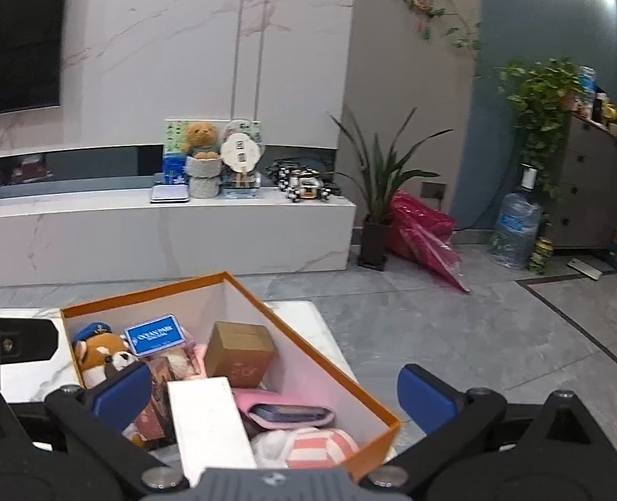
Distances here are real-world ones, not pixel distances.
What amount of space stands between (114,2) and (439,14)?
1.505 meters

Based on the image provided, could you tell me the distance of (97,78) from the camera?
1.272 m

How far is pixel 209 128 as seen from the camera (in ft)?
4.731

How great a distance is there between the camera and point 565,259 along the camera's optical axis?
2320mm

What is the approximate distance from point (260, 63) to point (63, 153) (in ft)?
3.022

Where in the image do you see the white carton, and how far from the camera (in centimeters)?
(207,424), 30.3 centimeters

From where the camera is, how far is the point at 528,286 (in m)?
1.829

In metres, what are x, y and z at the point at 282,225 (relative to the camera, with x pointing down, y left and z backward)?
(-0.098, 0.103, -1.537)

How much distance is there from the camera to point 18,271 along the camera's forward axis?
47.73 inches

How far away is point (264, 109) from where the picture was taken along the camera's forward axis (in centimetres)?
157.1

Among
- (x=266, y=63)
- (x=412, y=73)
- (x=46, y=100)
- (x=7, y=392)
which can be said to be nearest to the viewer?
(x=7, y=392)

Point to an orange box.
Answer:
(377, 424)

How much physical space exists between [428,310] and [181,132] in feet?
4.033

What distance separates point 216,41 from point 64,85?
2.131ft

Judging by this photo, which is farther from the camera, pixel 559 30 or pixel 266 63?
pixel 559 30

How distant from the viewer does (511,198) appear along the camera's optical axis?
201.3 centimetres

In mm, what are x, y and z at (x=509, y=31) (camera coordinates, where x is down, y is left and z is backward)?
(-1290, -1201, -1770)

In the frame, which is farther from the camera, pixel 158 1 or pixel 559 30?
pixel 559 30

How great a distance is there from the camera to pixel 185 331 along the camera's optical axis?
1.540ft
